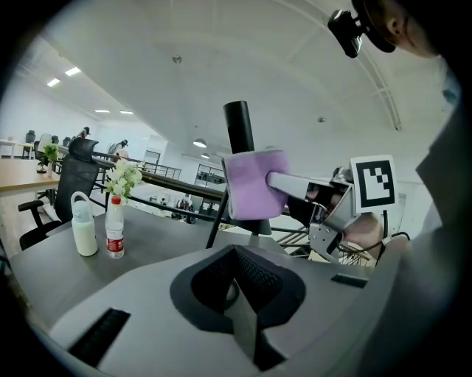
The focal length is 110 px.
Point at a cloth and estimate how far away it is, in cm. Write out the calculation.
Position in the image: (253, 199)
Edges: (254, 152), (261, 218)
Size in the image = sqrt((261 - 254)^2 + (218 - 152)^2) = 66 px
Actual size: about 12.1 cm
Depth = focal length * actual size / size in the image = 110 * 12.1 / 66 = 20.2 cm
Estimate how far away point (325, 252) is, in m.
0.12
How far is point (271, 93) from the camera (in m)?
2.19
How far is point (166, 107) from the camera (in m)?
2.59
